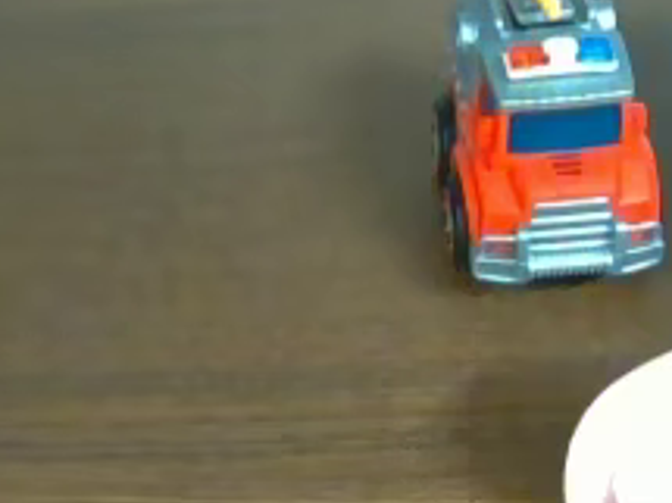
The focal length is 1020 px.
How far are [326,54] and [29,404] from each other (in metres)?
0.208

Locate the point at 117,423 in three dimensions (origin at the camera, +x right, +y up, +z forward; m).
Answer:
(-0.065, -0.051, 0.296)

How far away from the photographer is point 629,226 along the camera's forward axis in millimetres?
302

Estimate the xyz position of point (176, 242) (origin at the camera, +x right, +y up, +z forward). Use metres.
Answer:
(-0.056, 0.003, 0.355)

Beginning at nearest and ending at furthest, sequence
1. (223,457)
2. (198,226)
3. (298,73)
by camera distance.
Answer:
1. (223,457)
2. (198,226)
3. (298,73)

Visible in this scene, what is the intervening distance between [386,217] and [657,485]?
15.7 centimetres

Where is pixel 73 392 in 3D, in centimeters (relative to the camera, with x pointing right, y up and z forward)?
(-8.1, -4.3, 30.7)

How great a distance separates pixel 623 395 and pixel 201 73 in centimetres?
25.8

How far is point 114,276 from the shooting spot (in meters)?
0.344

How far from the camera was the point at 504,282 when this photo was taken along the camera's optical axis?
31.3cm

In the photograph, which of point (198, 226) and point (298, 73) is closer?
point (198, 226)

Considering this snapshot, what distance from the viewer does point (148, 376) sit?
0.308m

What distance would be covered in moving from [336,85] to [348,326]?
13.7 cm

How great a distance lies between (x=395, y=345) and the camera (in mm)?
309

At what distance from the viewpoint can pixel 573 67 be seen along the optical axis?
0.287 m

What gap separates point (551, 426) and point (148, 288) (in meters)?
0.139

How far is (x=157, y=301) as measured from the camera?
0.334 meters

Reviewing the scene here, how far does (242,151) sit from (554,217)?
13.9 centimetres

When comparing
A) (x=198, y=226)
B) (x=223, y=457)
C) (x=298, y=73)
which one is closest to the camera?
(x=223, y=457)

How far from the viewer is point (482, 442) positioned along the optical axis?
0.918 ft

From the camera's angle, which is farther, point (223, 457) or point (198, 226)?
point (198, 226)

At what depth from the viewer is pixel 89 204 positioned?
375mm
